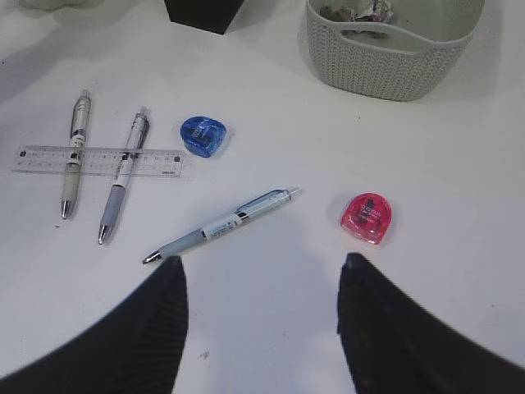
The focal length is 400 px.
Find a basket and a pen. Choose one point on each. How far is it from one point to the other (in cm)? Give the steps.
Basket: at (398, 66), depth ≈ 35.7 cm
Pen: at (276, 199), depth ≈ 35.7 cm
Gap across the image ≈ 15.9 cm
Depth gap = 35.7 − 35.7 = 0.0 cm
Distance = √(gap across the image² + depth gap²) = √(15.9² + 0.0²) = 15.9 cm
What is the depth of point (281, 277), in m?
0.333
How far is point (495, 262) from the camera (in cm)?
32.9
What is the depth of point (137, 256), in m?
0.348
